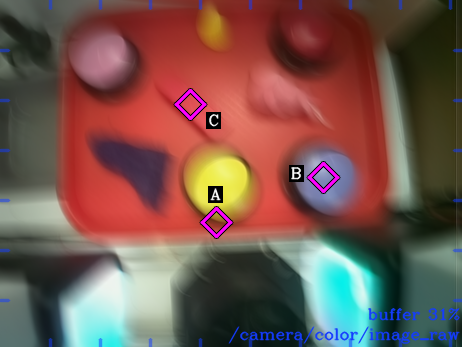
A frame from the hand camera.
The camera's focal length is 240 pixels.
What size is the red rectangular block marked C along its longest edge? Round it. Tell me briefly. I'd guess 4 in.
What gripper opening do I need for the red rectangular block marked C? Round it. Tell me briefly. Approximately 1 in.
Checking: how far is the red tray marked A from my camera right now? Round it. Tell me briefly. It's roughly 12 in from the lens.
